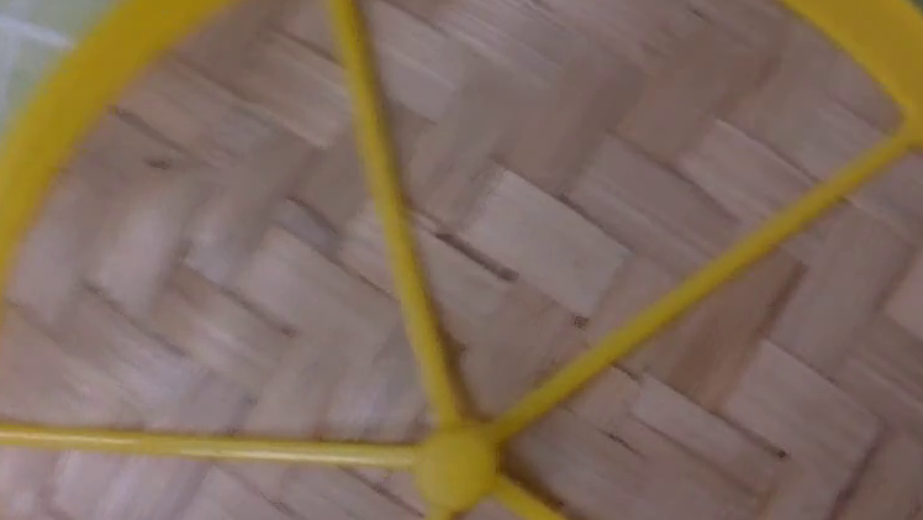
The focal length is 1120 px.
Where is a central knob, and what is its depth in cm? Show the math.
Pixel: (459, 457)
Opposite edges: (457, 427), (457, 510)
Size in the image = 510 − 427 = 83 px
True size ≈ 1.5 cm
Depth = focal length × true size / size in the image = 1120 × 1.5 / 83 = 20.2 cm
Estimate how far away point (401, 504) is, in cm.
20.6
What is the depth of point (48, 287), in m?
0.220
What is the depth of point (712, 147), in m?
0.205
